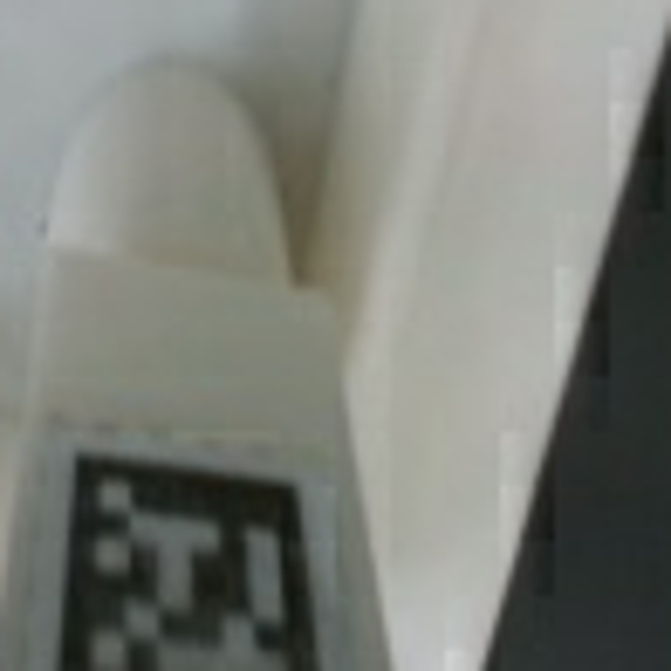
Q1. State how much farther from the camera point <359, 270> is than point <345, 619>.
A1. 3.8 cm

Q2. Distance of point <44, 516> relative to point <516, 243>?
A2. 6.2 cm

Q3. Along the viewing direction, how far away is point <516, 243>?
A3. 13.0 cm

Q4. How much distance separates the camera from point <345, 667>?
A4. 8.9 cm

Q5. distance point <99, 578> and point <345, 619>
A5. 2.1 cm

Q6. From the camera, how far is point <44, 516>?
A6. 9.2 cm

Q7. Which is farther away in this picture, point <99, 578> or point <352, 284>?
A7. point <352, 284>

